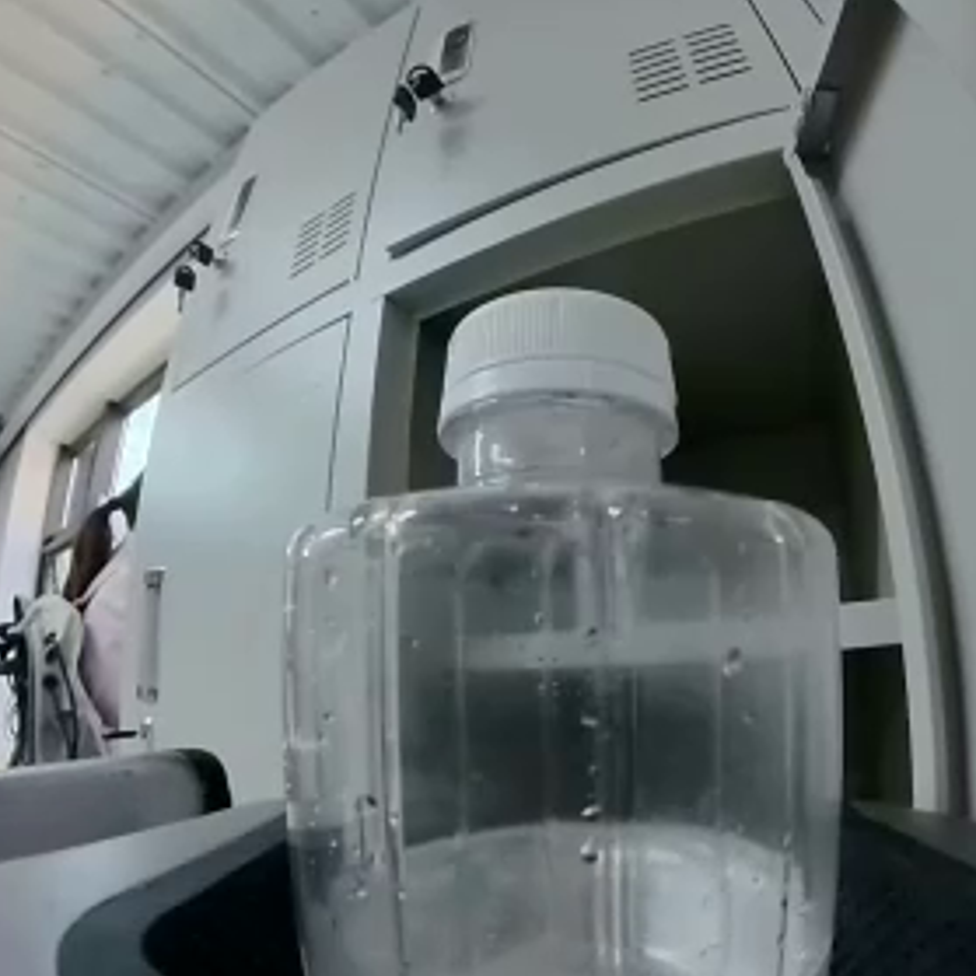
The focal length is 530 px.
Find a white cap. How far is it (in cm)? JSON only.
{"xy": [585, 344], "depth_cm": 7.0}
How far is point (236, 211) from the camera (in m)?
0.463
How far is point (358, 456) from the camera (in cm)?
28.1
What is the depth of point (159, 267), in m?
1.684
